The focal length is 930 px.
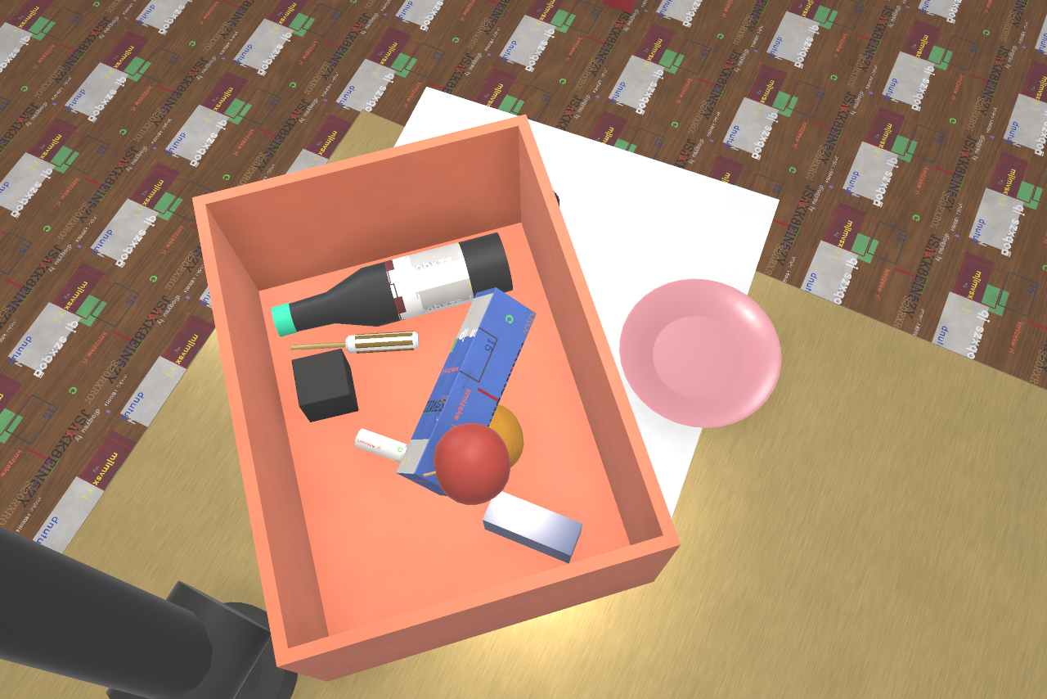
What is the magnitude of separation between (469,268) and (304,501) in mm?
269

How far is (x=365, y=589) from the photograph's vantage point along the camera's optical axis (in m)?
0.835

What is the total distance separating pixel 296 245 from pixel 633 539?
42.1cm

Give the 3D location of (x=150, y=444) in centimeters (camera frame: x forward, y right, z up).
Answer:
(89.4, -35.9, -9.1)

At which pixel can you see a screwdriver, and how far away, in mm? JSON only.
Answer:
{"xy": [371, 343], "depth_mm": 910}

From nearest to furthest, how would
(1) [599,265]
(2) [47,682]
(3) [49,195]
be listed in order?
(2) [47,682]
(1) [599,265]
(3) [49,195]

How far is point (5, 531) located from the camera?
504 millimetres

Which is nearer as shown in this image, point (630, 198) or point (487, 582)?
point (487, 582)

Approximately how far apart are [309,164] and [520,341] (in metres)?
1.431

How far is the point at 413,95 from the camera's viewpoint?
2.181 meters

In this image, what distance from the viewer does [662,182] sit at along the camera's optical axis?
1001 millimetres

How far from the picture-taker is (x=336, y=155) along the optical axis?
1.021 m

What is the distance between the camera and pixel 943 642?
0.815 meters

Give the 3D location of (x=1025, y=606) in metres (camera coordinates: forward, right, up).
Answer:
(0.826, 0.445, -0.228)

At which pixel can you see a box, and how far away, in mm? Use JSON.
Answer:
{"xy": [469, 378], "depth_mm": 796}

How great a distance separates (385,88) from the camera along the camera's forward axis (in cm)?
218.9

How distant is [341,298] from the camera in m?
0.892

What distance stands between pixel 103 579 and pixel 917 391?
0.730 m

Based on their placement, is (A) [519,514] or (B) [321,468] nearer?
(A) [519,514]
